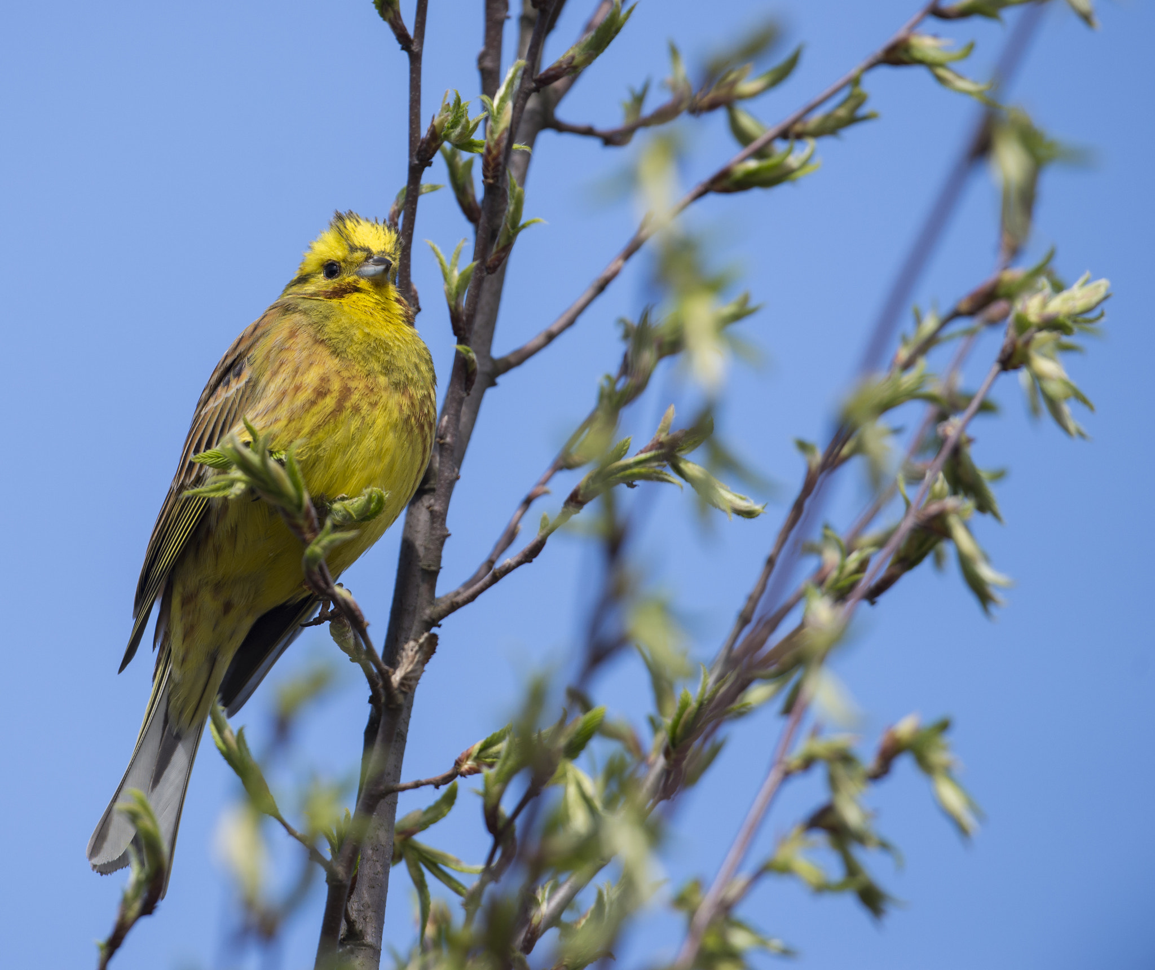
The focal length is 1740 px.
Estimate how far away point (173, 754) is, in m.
0.38
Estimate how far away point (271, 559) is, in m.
0.38
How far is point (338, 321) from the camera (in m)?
0.40
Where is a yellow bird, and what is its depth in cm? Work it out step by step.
Pixel: (245, 545)
Endpoints: (102, 868), (393, 236)
Size in pixels = sqrt((393 - 102)^2 + (868 - 236)^2) = 696 px
Physical size ≈ 15.5 cm
Depth = focal length * physical size / size in pixels = 1740 * 15.5 / 696 = 38.8 cm
